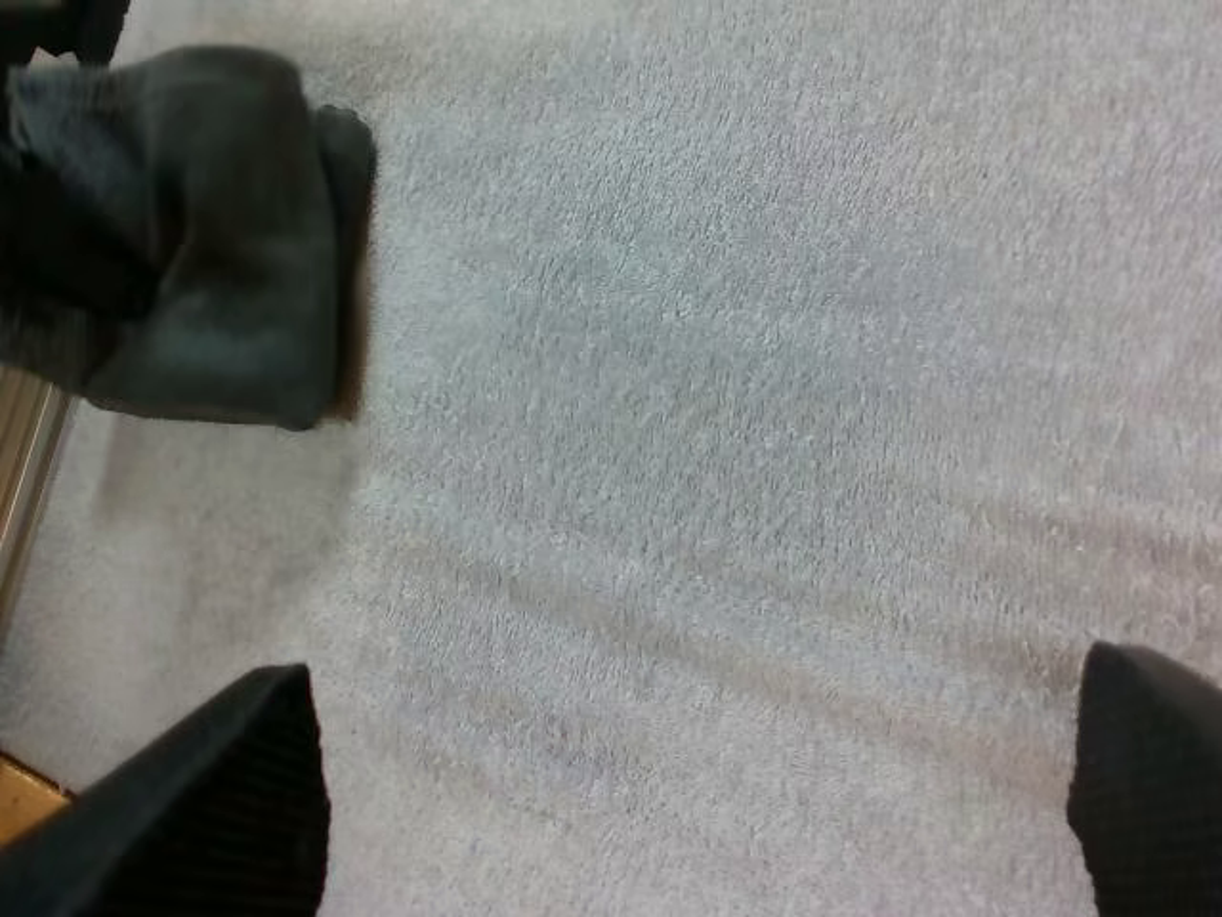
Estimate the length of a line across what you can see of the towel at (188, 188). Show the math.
True span ≈ 15.7 cm
Edges: (180, 417), (193, 48)
Span in pixels = √((193 - 180)² + (417 - 48)²) = 369 px
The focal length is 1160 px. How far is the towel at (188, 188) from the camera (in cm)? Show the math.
Depth = focal length × true span / span in pixels = 1160 × 15.7 / 369 = 49.4 cm
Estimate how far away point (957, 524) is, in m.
0.36
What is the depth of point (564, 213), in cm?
47.3
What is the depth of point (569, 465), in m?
0.44
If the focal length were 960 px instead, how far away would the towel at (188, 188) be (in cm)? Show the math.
Depth = focal length × true span / span in pixels = 960 × 15.7 / 369 = 40.8 cm
